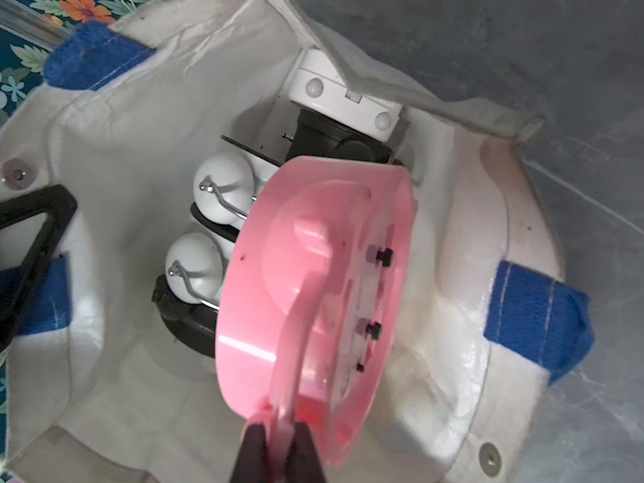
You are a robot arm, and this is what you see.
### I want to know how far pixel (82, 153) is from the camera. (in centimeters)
19.3 cm

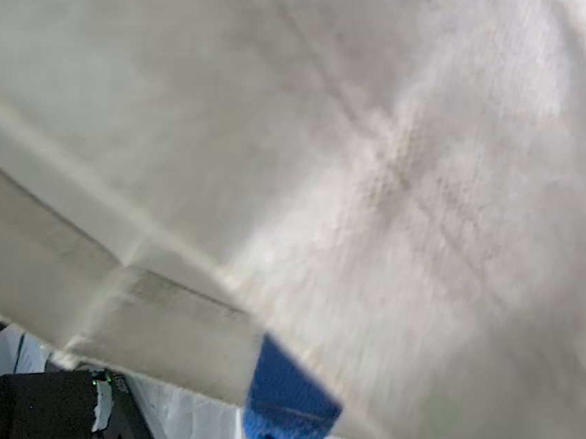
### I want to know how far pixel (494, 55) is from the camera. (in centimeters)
7.8 cm

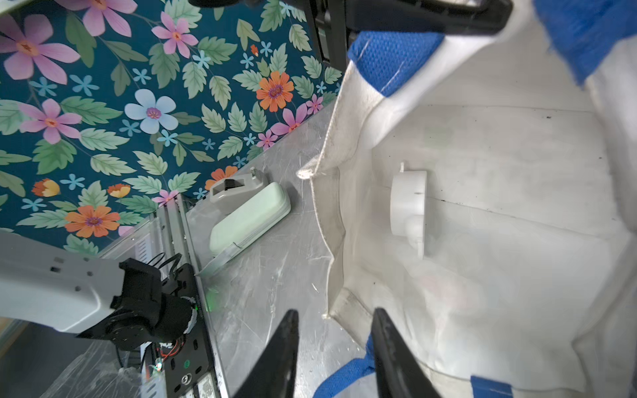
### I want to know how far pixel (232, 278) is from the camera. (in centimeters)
42.0 cm

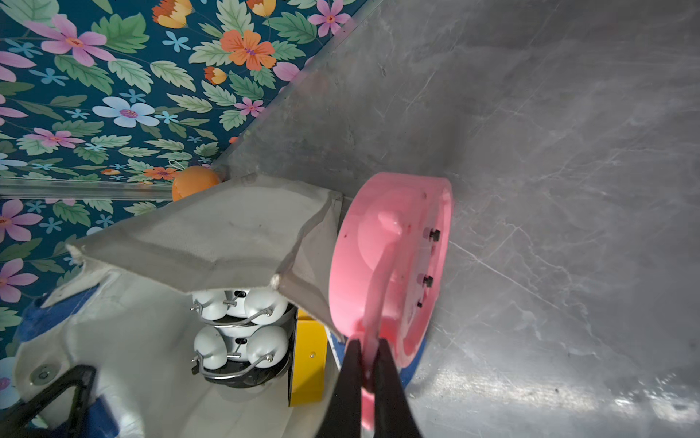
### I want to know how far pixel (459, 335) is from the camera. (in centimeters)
27.6 cm

